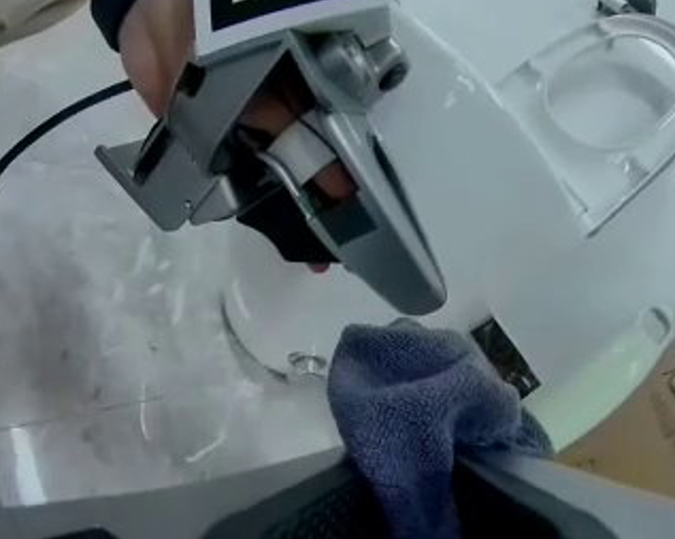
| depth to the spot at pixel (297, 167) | 127 millimeters. |
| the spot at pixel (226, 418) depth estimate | 370 millimeters. |
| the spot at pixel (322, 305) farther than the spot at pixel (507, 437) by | 288 millimeters. |
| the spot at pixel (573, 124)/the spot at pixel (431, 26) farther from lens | The spot at pixel (431, 26). |
